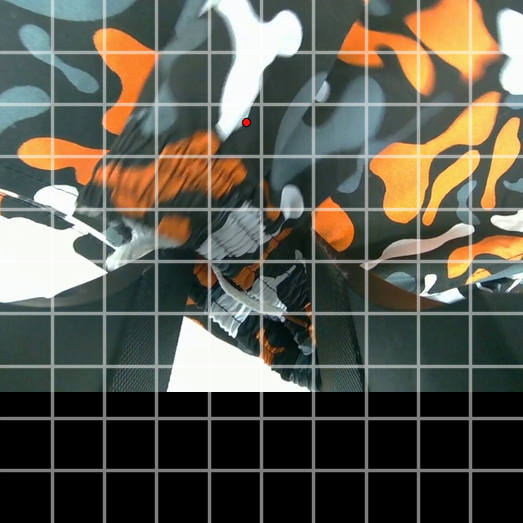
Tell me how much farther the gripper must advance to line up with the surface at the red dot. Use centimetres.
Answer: Around 0.6 cm
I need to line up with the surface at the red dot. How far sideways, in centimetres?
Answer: 0.2 cm right
